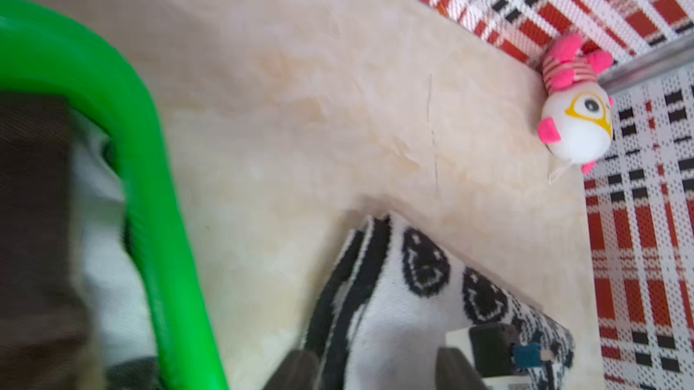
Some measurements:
(1) To point the jaws dead-on at the green basket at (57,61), how much should they move horizontally and vertically in the gripper frame?
Solution: 15.6 cm left, 7.1 cm up
(2) Would a 5 cm advance of the TCP along its approach vector fall short of the green basket? Yes or no?
Solution: Yes
